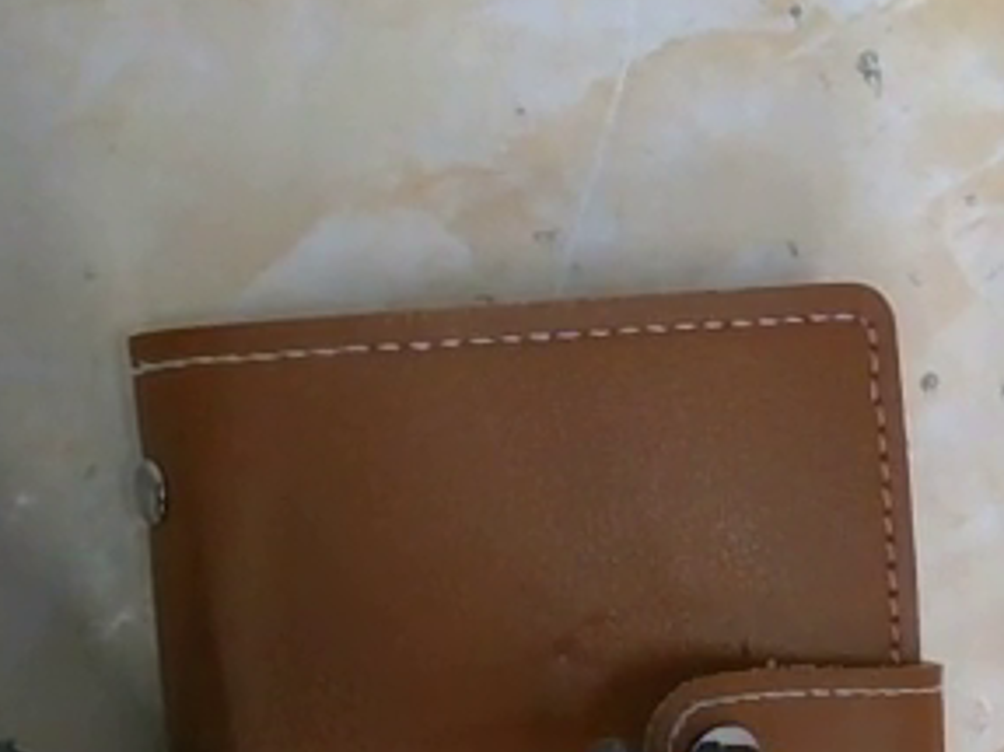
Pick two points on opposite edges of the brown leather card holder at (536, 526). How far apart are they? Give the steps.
Physical span ≈ 7.9 cm
Opposite edges: (164, 692), (919, 612)
Apparent span = sqrt((919 - 164)^2 + (692 - 612)^2) = 759 px
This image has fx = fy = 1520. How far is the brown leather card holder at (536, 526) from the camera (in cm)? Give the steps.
Distance from the camera = focal length * physical span / apparent span = 1520 * 7.9 / 759 = 15.8 cm
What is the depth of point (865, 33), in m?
0.18
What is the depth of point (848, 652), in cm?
16.4
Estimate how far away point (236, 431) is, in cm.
14.9
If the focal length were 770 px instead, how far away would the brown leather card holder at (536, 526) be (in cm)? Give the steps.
Distance from the camera = focal length * physical span / apparent span = 770 * 7.9 / 759 = 8.0 cm
